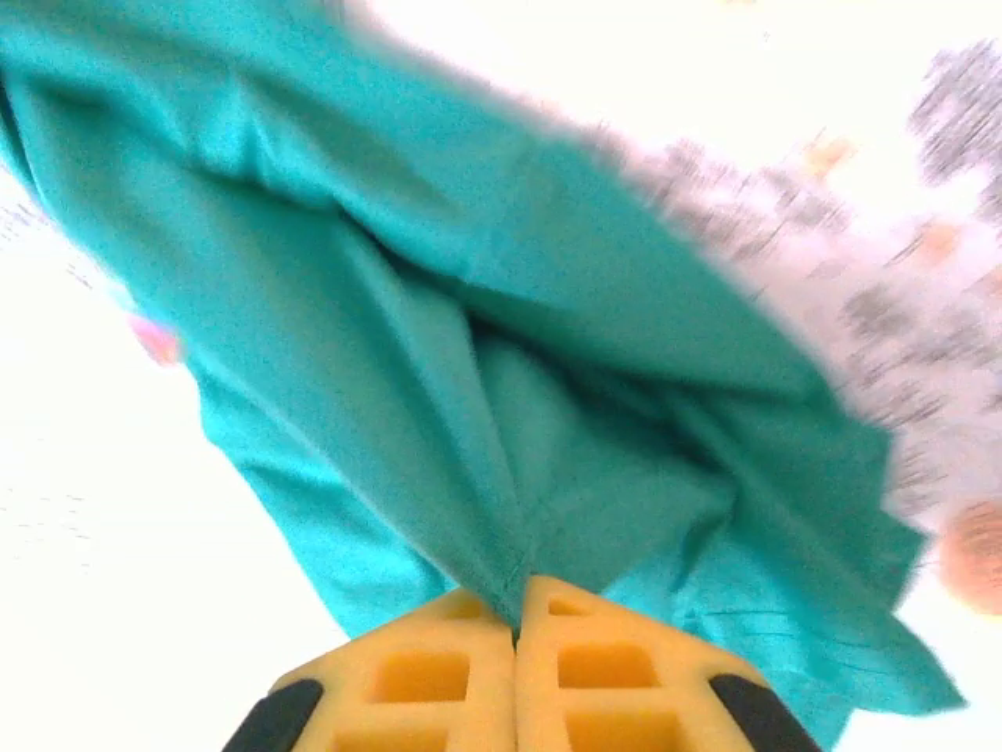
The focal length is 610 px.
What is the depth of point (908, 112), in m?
0.205
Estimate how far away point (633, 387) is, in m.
0.185
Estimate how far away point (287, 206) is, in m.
0.177
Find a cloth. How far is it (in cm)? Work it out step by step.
Pixel: (597, 383)
Endpoints: (292, 546), (631, 197)
Apparent size = sqrt((631 - 292)**2 + (546 - 197)**2) = 487 px
Real size ~ 14.7 cm
Depth = focal length * real size / apparent size = 610 * 14.7 / 487 = 18.4 cm
